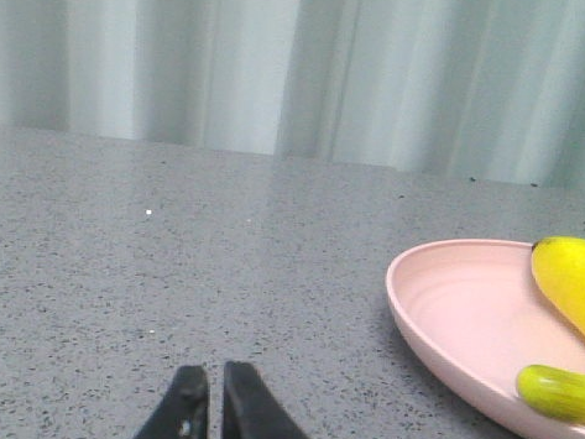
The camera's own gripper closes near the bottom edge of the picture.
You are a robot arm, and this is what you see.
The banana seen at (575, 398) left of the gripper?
No
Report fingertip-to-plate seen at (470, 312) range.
26.5 centimetres in a straight line.
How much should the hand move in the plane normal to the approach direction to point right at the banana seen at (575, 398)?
Move 12.5 centimetres right and 4.6 centimetres down.
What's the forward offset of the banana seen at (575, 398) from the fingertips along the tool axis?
8.2 centimetres or so.
